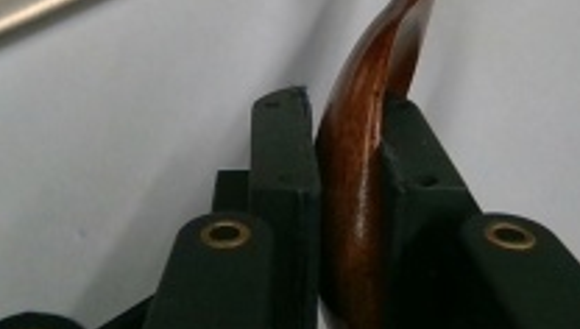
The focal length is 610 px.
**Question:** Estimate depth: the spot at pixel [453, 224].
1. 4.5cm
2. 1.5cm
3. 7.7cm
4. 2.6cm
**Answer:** 3

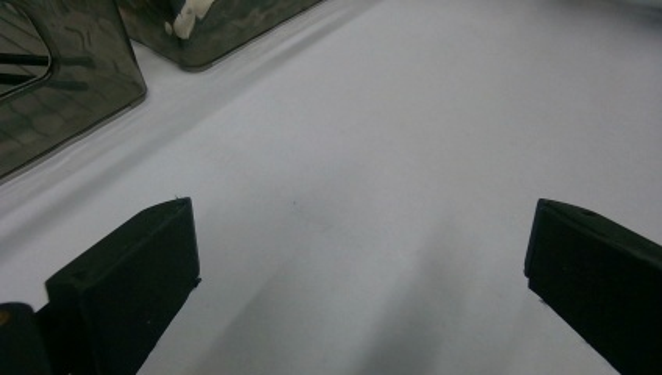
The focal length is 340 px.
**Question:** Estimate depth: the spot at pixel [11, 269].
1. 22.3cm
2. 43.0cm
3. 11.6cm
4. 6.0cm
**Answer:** 3

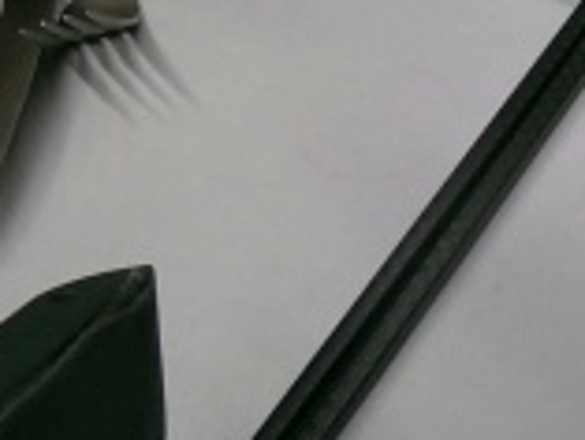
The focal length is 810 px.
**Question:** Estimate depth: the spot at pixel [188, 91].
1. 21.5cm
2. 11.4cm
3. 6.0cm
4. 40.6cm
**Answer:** 1

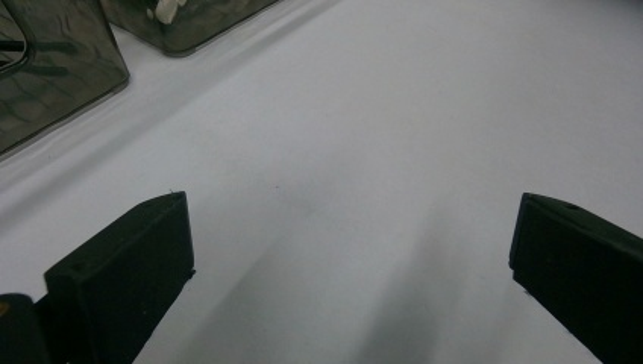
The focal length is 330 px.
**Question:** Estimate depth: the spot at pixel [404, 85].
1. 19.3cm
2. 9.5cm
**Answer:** 1

